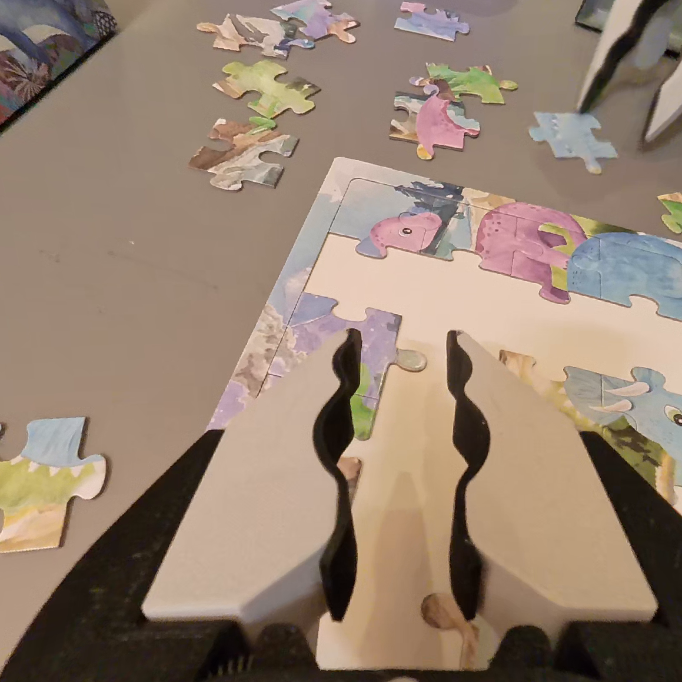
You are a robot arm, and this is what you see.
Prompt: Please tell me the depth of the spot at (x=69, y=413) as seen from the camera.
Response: 19.1 centimeters

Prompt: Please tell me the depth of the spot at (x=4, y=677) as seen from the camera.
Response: 6.4 centimeters

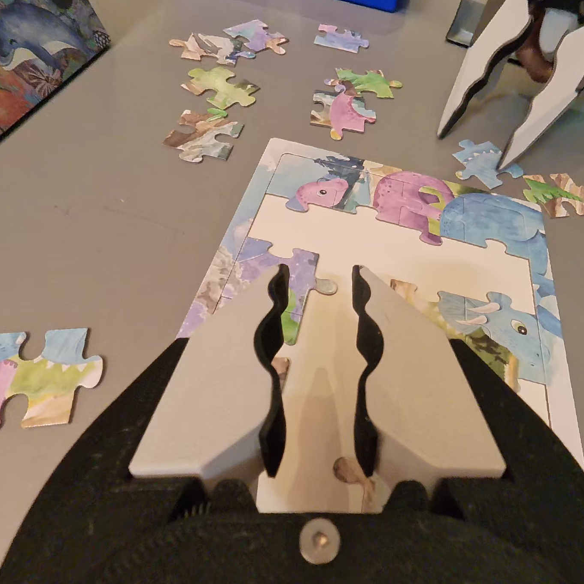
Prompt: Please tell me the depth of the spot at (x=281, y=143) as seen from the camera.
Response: 27.5 centimeters

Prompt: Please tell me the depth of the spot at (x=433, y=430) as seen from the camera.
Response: 6.7 centimeters

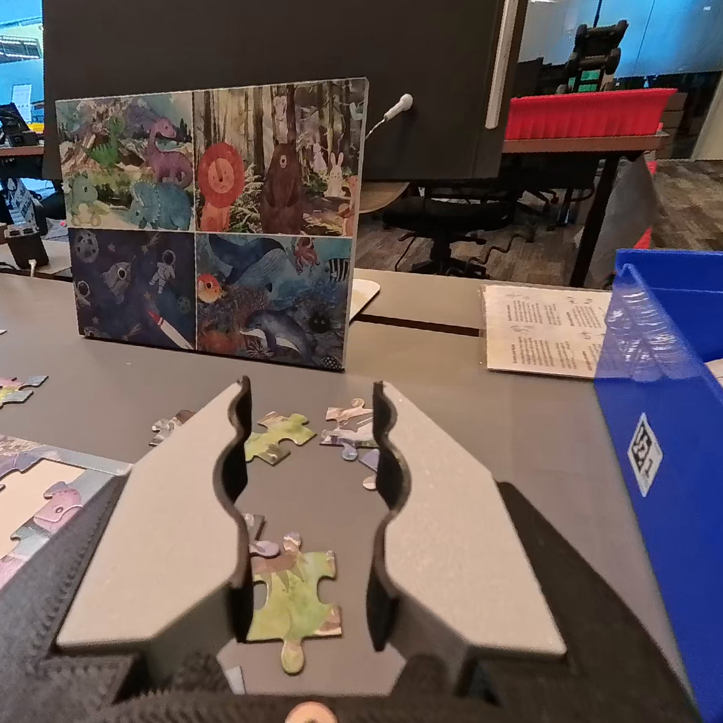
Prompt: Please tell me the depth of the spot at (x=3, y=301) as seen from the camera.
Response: 56.6 centimeters

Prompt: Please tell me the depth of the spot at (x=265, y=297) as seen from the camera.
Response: 40.9 centimeters

